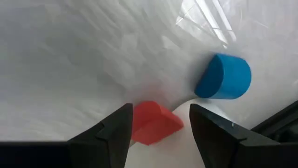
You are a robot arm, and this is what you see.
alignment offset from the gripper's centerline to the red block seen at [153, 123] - left: 0.2 inches, then down: 0.5 inches
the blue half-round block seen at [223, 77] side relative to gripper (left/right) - right
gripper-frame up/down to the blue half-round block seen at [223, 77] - up: 0.8 inches
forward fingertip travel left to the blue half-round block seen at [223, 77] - 0.4 inches
